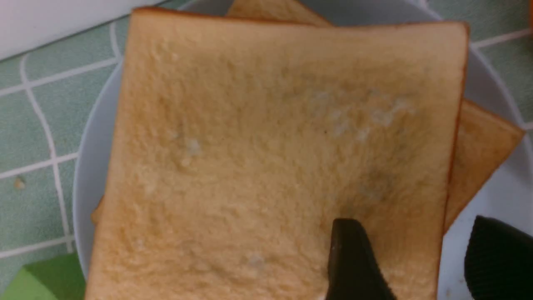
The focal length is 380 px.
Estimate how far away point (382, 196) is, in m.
0.128
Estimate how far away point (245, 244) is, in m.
0.131
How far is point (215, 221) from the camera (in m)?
0.132
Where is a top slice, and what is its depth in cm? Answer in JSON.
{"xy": [270, 146], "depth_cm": 13.1}
